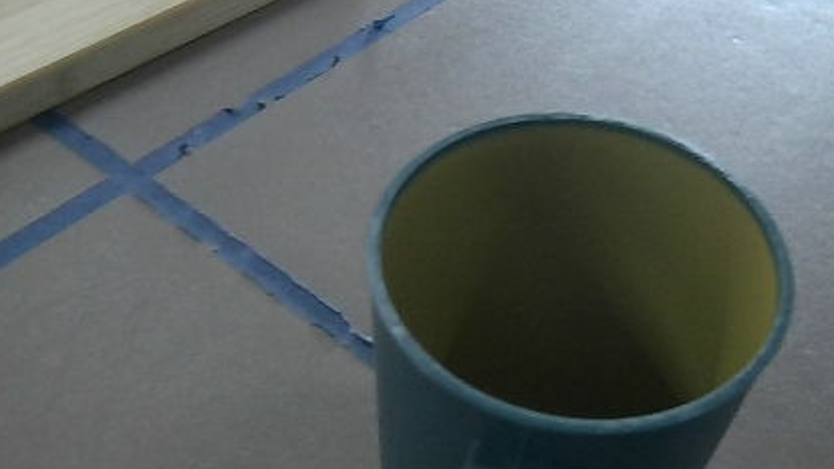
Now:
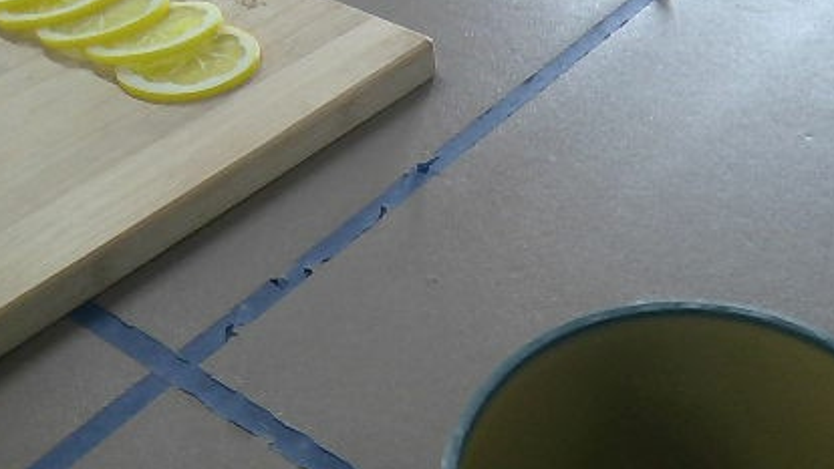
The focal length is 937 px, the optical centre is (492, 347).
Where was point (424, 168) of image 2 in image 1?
[379, 25]
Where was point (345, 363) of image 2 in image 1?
[289, 188]
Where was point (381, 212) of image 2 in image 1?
[335, 60]
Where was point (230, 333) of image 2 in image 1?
[183, 152]
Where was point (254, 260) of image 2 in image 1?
[211, 90]
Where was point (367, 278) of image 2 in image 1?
[316, 117]
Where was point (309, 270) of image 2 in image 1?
[262, 105]
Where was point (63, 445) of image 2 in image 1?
[22, 232]
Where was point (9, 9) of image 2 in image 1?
out of view
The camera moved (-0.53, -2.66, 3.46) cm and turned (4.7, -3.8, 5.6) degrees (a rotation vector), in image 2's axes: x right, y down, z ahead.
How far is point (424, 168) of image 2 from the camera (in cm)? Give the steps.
In image 1: (379, 25)
Lens distortion: small
Corrected for the turn = (379, 25) rotated by (-4.7, 3.8, -5.6) degrees = (417, 120)
Disparity in y = 120 - 168 = -48 px
Pixels from centre = 120 - 347 = -227 px
Depth = (focal length * move down - pixels from centre * move ahead) / disparity = (937 * (-2.66) - (-227) * 3.46) / (-48) = (-2492.42 - (-785.42)) / (-48) = -1707 / (-48) = 35.6 cm
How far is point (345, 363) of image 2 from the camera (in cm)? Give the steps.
In image 1: (289, 188)
Lens distortion: small
Corrected for the turn = (289, 188) rotated by (-4.7, 3.8, -5.6) degrees = (344, 285)
Disparity in y = 285 - 363 = -78 px
Pixels from centre = 285 - 347 = -62 px
Depth = (focal length * move down - pixels from centre * move ahead) / disparity = (937 * (-2.66) - (-62) * 3.46) / (-78) = (-2492.42 - (-214.52)) / (-78) = -2277.9 / (-78) = 29.2 cm
